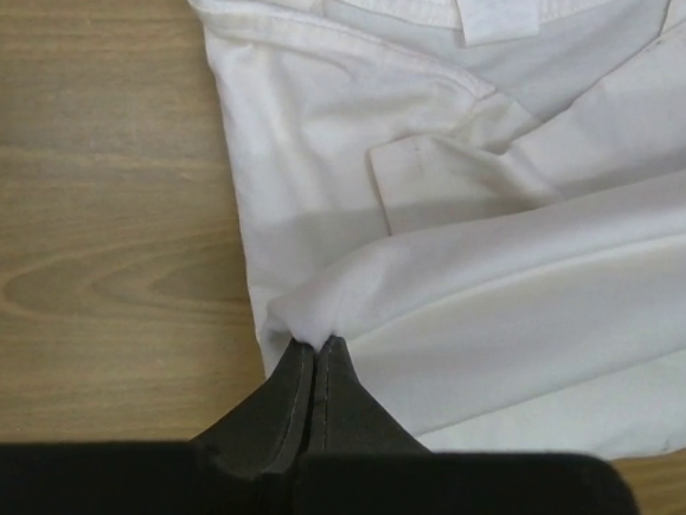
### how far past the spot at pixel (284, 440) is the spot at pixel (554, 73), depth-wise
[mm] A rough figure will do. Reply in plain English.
Close to 144 millimeters.

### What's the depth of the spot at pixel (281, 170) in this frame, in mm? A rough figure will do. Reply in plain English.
Looks like 211 millimeters.

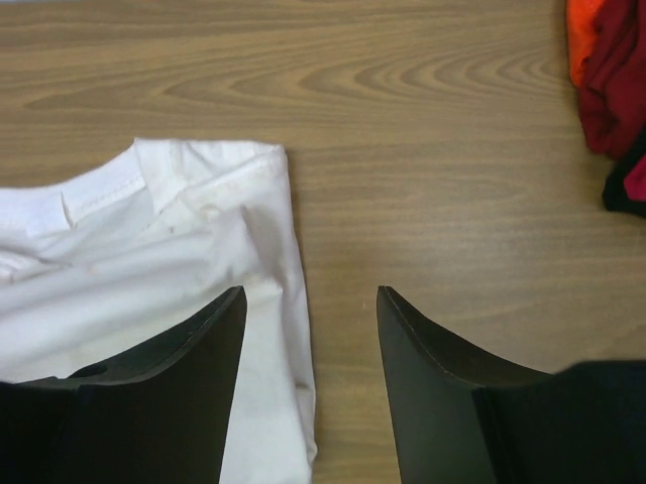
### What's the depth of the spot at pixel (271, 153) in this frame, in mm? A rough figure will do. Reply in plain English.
Looks like 235 millimeters.

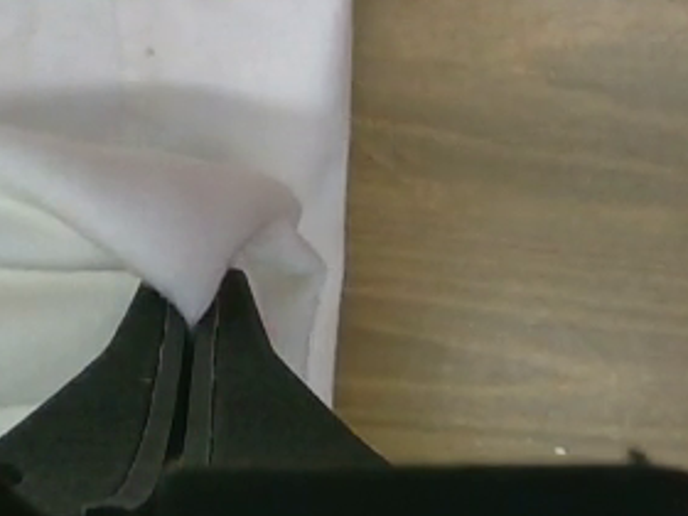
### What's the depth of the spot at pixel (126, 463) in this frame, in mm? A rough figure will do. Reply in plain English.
Looks like 78 millimeters.

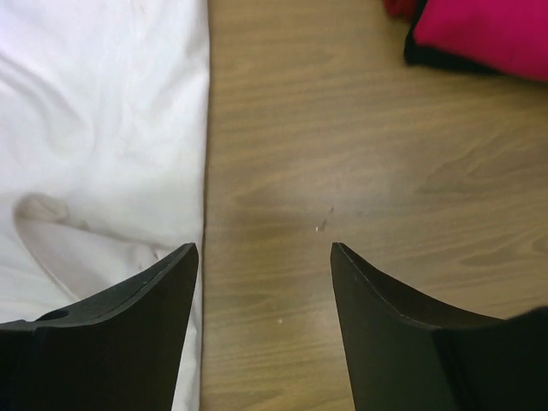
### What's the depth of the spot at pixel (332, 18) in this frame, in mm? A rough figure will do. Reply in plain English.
Looks like 243 millimeters.

